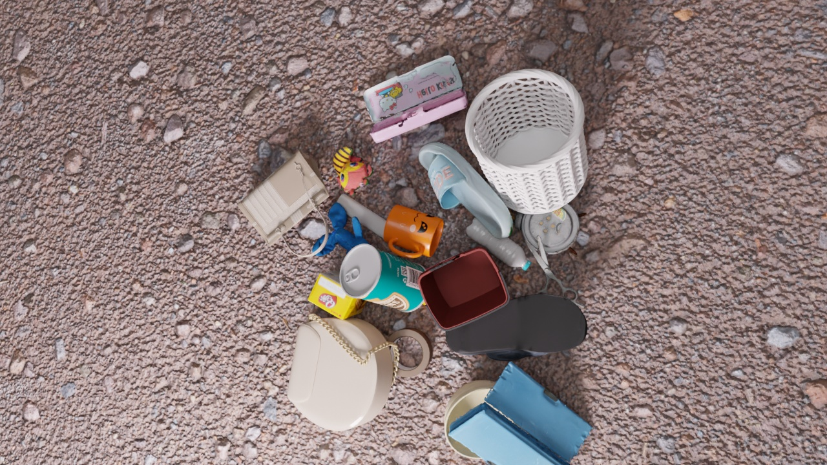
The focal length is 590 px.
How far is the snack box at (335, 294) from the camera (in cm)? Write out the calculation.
Edges: (314, 283), (361, 311)
Physical size ~ 10.7 cm
Size in pixels = sqrt((361 - 314)**2 + (311 - 283)**2) = 55 px
Distance from the camera = focal length * physical size / size in pixels = 590 * 10.7 / 55 = 114.8 cm
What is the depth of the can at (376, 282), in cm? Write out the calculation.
Edges: (339, 274), (423, 298)
Physical size ~ 16.5 cm
Size in pixels = sqrt((423 - 339)**2 + (298 - 274)**2) = 87 px
Distance from the camera = focal length * physical size / size in pixels = 590 * 16.5 / 87 = 111.9 cm
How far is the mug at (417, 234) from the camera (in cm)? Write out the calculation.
Edges: (384, 224), (439, 242)
Physical size ~ 11.0 cm
Size in pixels = sqrt((439 - 384)**2 + (242 - 224)**2) = 58 px
Distance from the camera = focal length * physical size / size in pixels = 590 * 11.0 / 58 = 111.9 cm
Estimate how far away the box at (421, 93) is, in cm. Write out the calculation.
Edges: (370, 116), (461, 79)
Physical size ~ 19.3 cm
Size in pixels = sqrt((461 - 370)**2 + (116 - 79)**2) = 98 px
Distance from the camera = focal length * physical size / size in pixels = 590 * 19.3 / 98 = 116.2 cm
